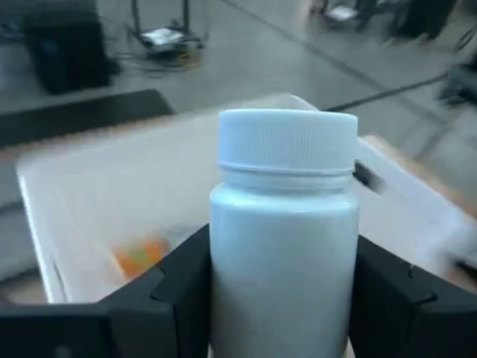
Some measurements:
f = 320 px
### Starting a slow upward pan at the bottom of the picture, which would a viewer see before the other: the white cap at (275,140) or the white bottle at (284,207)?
the white bottle

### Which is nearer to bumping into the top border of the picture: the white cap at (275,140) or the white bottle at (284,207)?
the white cap

